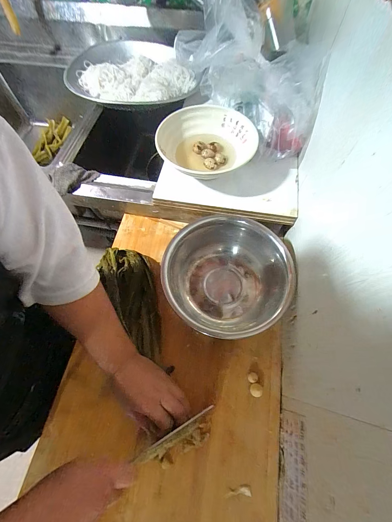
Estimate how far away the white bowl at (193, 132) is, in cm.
50.7
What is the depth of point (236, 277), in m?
0.415
